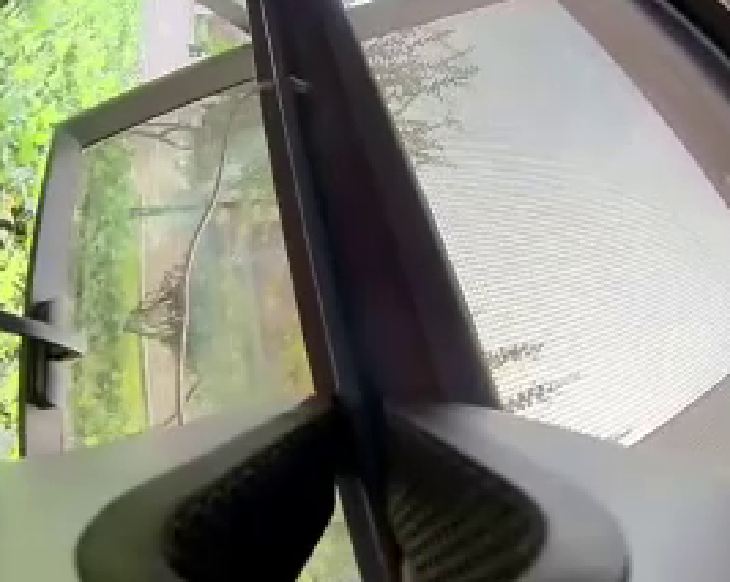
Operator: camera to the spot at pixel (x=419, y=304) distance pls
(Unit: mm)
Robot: Looks like 121mm.
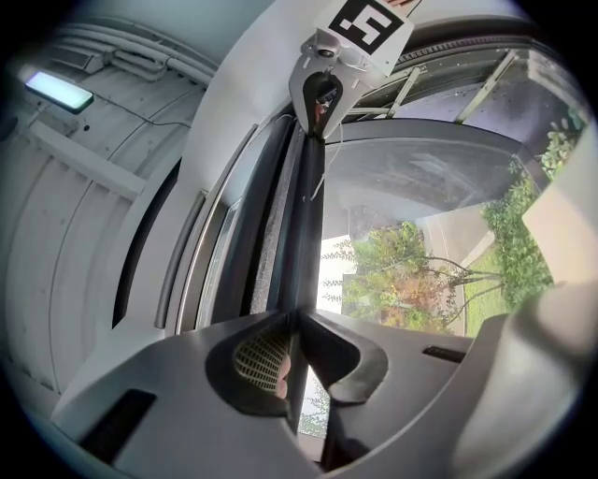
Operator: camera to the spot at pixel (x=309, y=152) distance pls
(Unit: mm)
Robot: Looks like 159mm.
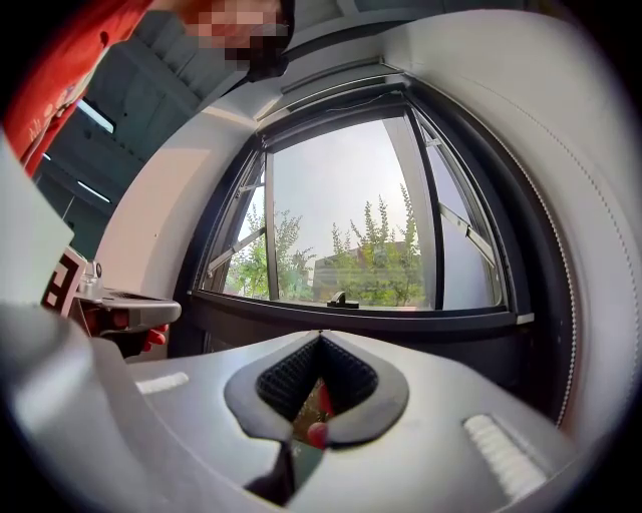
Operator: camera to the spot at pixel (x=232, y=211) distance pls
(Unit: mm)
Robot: Looks like 507mm.
